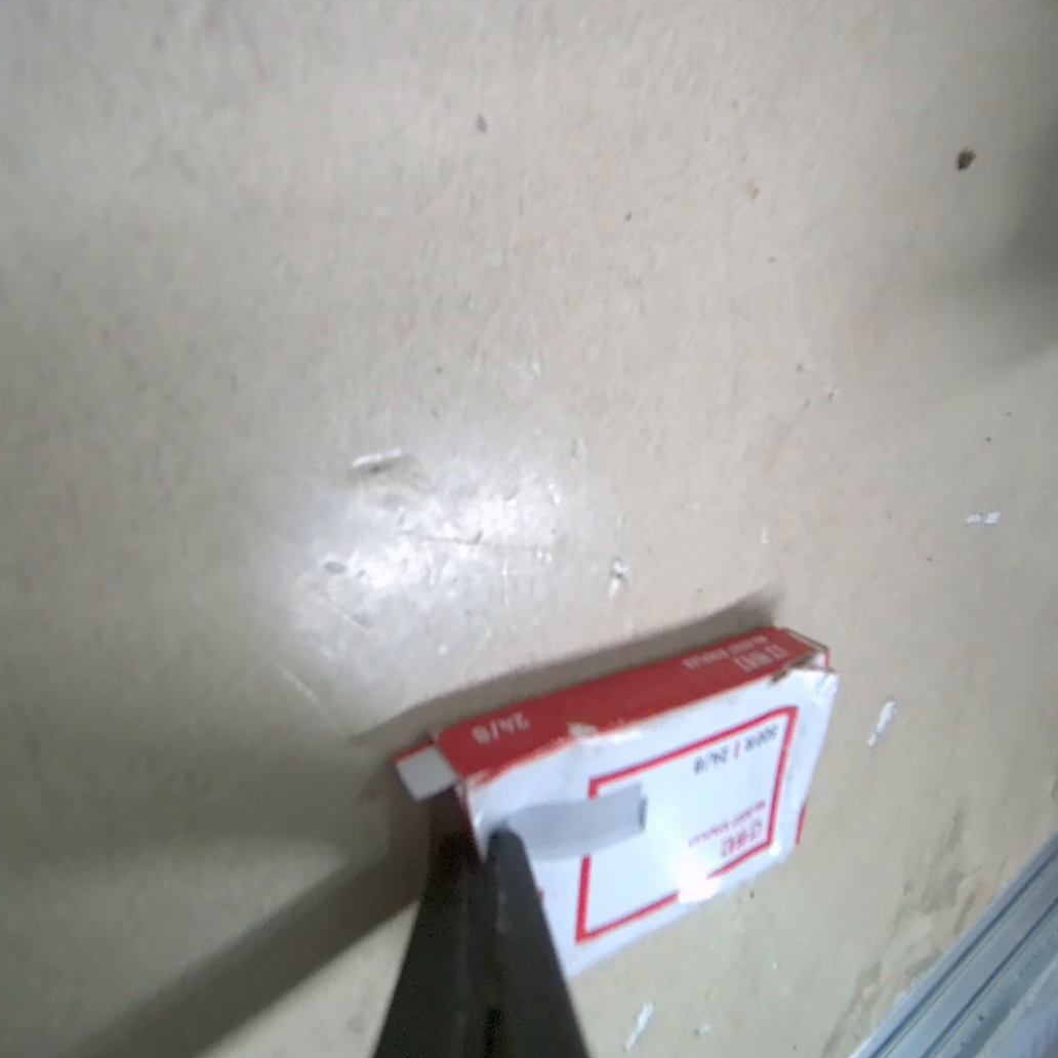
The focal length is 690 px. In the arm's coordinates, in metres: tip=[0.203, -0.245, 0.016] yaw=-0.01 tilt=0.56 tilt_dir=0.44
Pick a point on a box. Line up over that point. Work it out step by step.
Box: pixel (643, 773)
Where the gripper would land: (448, 846)
Error right in the image ≈ 0.028 m
Error up in the image ≈ 0.008 m
Image right, in the arm's axes = (cos(yaw), sin(yaw)) = (cos(-0.01), sin(-0.01)) = (1.000, -0.010)
Image up, in the arm's axes = (-sin(yaw), cos(yaw)) = (0.010, 1.000)
Move = error right × image right + error up × image up = 0.028 × (1.000, -0.010) + 0.008 × (0.010, 1.000) = (0.028, 0.008) m
Goal = tip + move = (0.203, -0.245) + (0.028, 0.008) = (0.231, -0.237) m
Distance to move = √(0.028² + 0.008²) = 0.029 m
Lined up already (within 0.02 m)? 0.029 ≥ 0.02, so no
